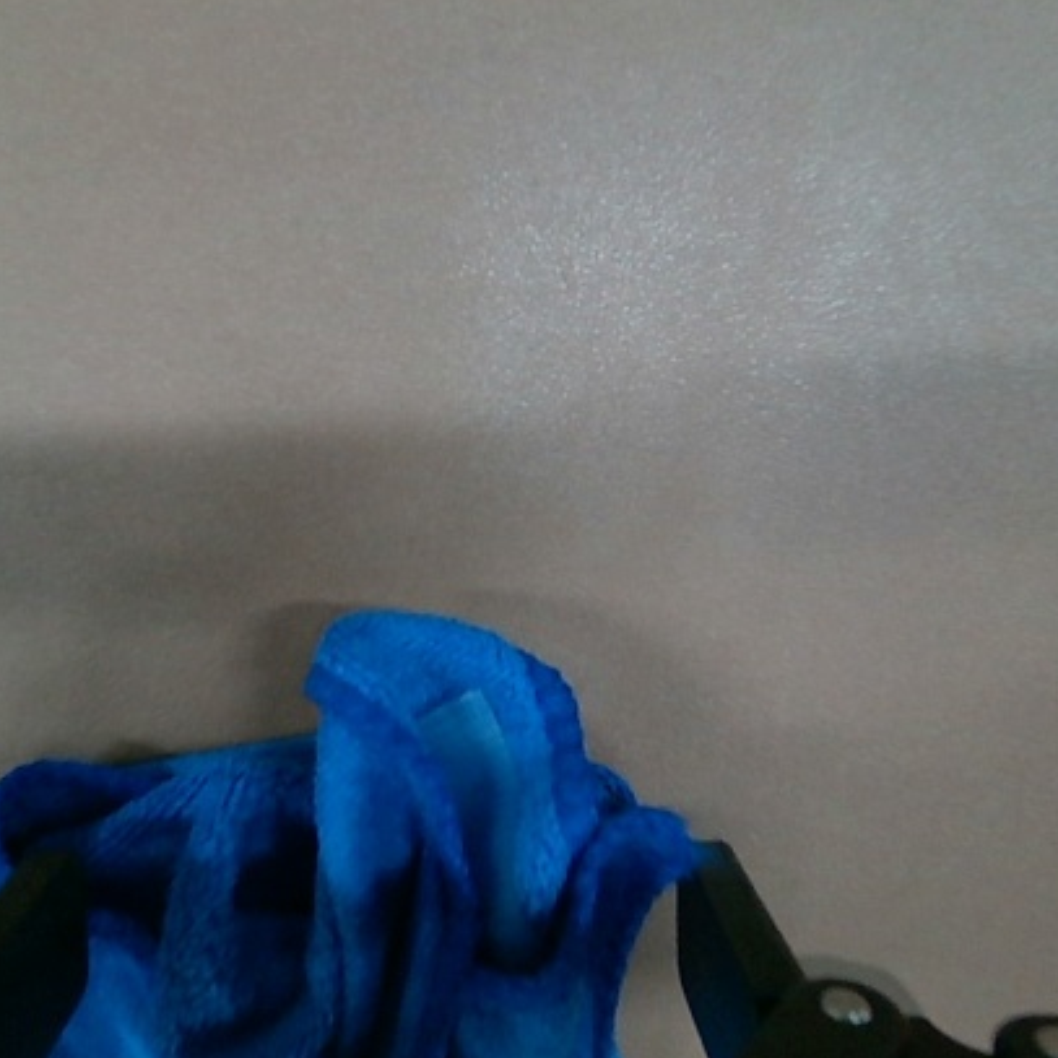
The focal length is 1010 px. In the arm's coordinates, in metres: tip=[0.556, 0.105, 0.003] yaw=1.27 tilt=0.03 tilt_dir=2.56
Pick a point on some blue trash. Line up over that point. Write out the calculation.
Blue trash: at (302, 924)
Going straight down, the gripper lands at: (382, 864)
Gap right in the picture ≈ -0.011 m
Gap up in the picture ≈ 0.001 m
Picture right, in the arm's axes = (cos(yaw), sin(yaw)) = (cos(1.27), sin(1.27)) = (0.296, 0.955)
Picture up, in the arm's axes = (-sin(yaw), cos(yaw)) = (-0.955, 0.296)
Move = gap right × picture right + gap up × picture up = -0.011 × (0.296, 0.955) + 0.001 × (-0.955, 0.296) = (-0.004, -0.010) m
Goal = tip + move = (0.556, 0.105) + (-0.004, -0.010) = (0.552, 0.095) m
Distance to move = √((-0.004)² + (-0.010)²) = 0.011 m
Lined up before the move (within 0.02 m)? 0.011 < 0.02, so yes
